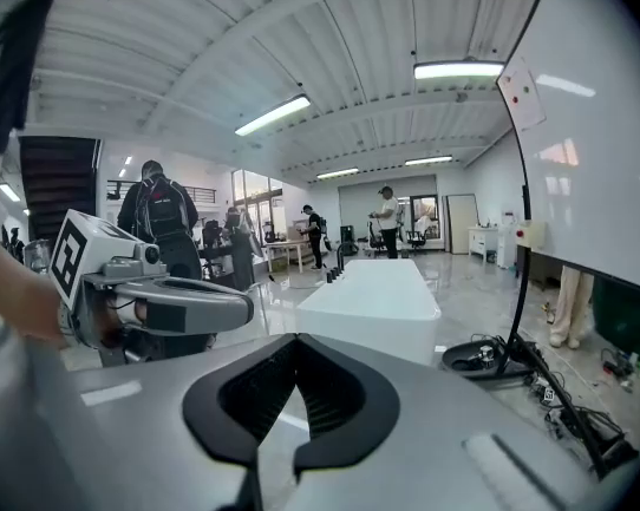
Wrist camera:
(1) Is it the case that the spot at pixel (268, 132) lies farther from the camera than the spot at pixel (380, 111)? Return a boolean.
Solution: True
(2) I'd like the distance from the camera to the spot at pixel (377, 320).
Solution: 0.79m
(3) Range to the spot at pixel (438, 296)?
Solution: 2.19m
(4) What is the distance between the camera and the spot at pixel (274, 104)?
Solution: 2.01m
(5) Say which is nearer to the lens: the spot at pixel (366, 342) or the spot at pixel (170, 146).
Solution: The spot at pixel (366, 342)
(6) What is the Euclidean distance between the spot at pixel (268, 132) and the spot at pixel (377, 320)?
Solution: 3.34m
